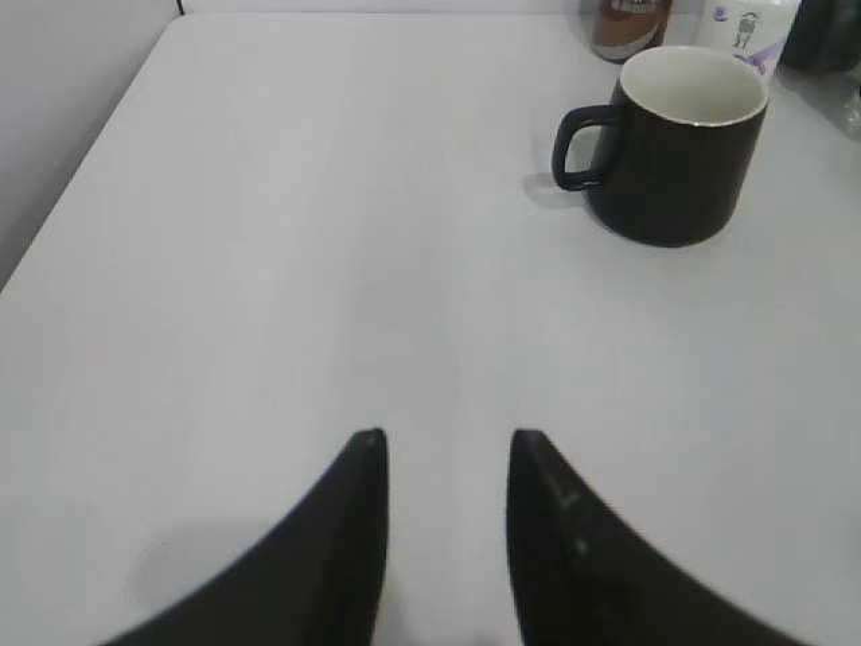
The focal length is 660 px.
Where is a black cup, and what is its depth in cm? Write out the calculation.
Location: (677, 141)
Edge pixels: (623, 236), (688, 46)
Size in the image = √((688 - 623)² + (236 - 46)²) = 201 px
Actual size ≈ 11.6 cm
Distance = focal length × actual size / size in the image = 660 × 11.6 / 201 = 38.1 cm
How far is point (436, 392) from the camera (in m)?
0.331
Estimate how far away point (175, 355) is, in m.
0.348
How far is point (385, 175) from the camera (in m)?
0.449
